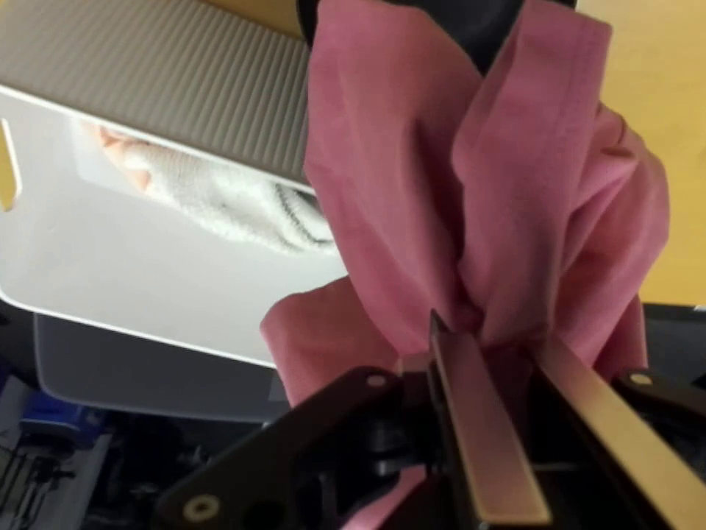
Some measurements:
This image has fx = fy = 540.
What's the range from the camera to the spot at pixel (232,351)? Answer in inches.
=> 22.6
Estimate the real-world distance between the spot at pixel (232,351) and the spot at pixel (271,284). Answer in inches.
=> 3.5
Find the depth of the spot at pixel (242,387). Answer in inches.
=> 32.1
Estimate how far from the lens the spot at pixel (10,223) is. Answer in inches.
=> 18.7
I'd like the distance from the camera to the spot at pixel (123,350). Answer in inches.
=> 31.4
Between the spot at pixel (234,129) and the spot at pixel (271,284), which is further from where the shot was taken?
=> spot at pixel (271,284)
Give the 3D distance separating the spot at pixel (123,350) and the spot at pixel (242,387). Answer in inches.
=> 7.0
